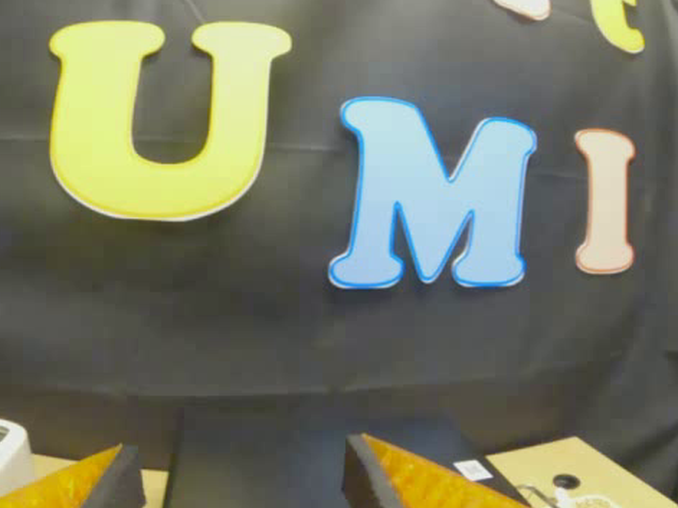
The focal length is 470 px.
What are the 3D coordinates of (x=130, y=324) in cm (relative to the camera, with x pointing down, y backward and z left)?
(11.7, -59.5, 29.0)

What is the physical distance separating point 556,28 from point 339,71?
51.9 centimetres

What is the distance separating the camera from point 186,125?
61.6 cm

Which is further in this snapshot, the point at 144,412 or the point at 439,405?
the point at 439,405

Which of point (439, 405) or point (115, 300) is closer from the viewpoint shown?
point (115, 300)

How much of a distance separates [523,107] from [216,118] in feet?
1.788

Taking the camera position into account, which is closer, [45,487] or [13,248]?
[45,487]

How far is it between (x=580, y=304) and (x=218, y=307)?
26.87 inches

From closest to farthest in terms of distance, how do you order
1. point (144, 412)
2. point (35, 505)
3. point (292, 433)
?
1. point (35, 505)
2. point (292, 433)
3. point (144, 412)

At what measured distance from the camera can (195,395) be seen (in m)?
0.631

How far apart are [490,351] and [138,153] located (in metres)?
0.679

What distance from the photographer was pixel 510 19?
0.740 meters

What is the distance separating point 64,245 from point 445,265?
0.580 m

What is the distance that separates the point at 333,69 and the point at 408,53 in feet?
0.457

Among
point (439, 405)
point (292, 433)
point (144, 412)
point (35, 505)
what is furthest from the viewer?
point (439, 405)

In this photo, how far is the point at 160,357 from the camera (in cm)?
61.2

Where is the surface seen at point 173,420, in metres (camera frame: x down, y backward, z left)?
(0.293, -0.625, 0.239)

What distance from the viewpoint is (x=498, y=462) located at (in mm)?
741

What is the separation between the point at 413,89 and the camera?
2.296 feet

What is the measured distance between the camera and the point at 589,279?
823 millimetres

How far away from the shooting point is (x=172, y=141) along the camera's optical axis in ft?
2.010

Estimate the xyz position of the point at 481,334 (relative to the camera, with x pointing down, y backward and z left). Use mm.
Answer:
(154, -757, -249)

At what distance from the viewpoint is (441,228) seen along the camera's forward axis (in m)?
0.717
